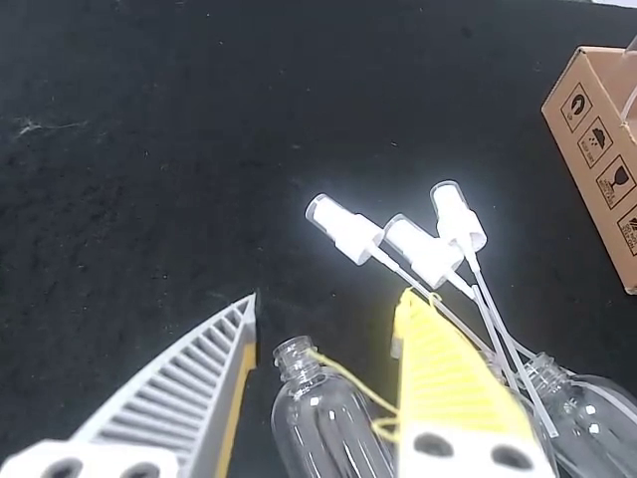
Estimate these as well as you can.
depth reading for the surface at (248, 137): 12 inches
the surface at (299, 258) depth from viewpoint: 10 inches
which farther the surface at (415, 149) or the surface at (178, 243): the surface at (415, 149)
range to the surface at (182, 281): 9 inches
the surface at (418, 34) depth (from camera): 15 inches
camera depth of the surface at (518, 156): 12 inches
